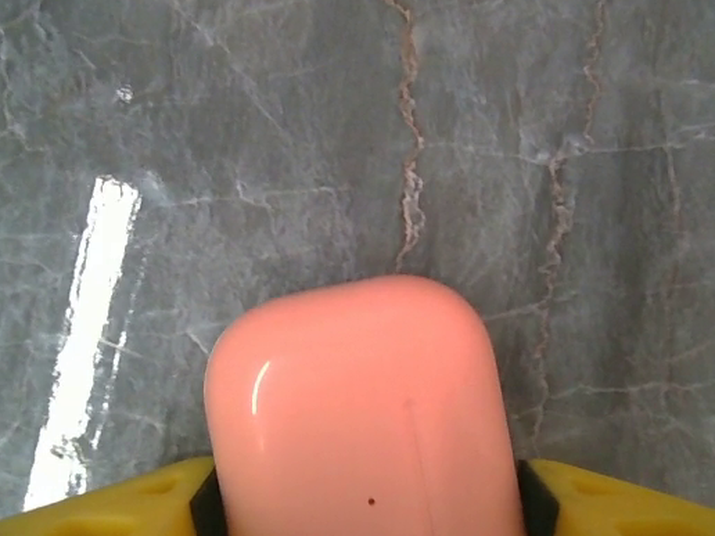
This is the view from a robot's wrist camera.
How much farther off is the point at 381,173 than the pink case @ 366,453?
About 23 millimetres further away.
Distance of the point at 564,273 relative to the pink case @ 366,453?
Close to 49 millimetres.
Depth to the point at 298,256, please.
96 millimetres, roughly.
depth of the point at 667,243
Approximately 97 millimetres.
